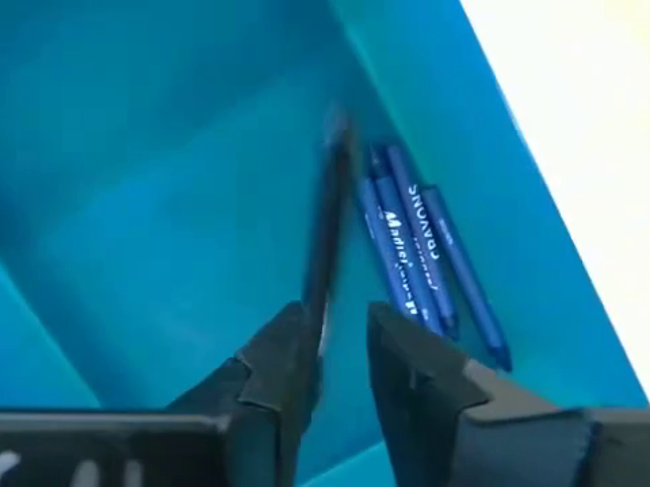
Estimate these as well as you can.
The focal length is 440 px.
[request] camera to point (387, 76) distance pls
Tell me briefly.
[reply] Approximately 165 mm.
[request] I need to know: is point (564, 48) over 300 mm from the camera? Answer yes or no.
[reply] No
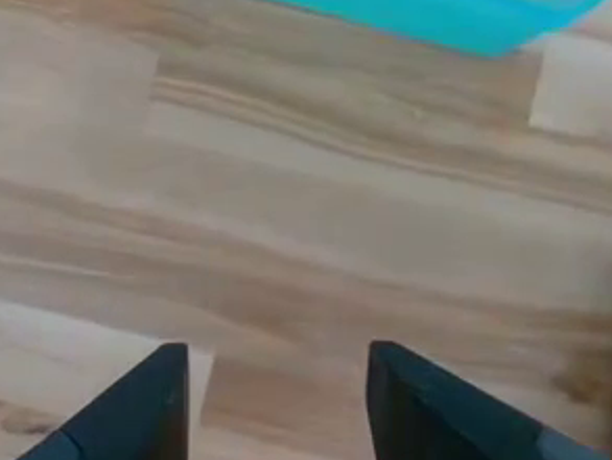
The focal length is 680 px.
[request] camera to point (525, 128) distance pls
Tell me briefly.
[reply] Approximately 319 mm.
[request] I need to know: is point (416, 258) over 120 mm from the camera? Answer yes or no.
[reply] Yes
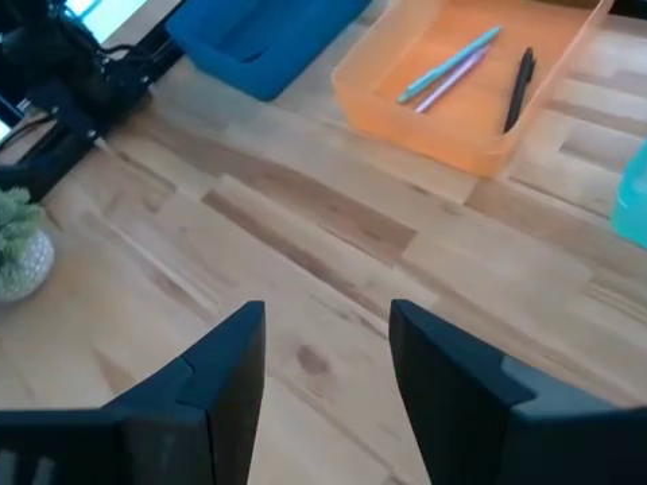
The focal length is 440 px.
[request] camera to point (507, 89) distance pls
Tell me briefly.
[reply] Approximately 467 mm.
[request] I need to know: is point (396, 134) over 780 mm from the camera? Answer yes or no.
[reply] No
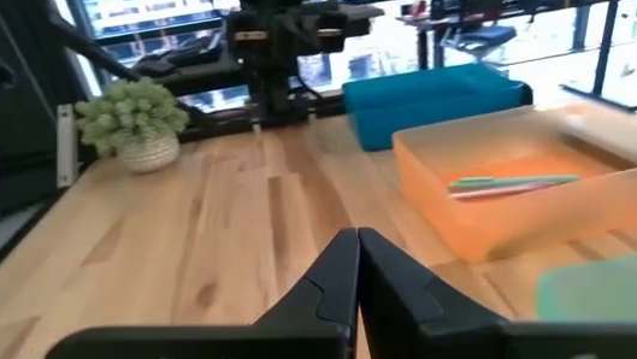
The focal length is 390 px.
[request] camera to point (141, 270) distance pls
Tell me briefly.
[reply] Approximately 408 mm.
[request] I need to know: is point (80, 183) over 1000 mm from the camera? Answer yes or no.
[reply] No
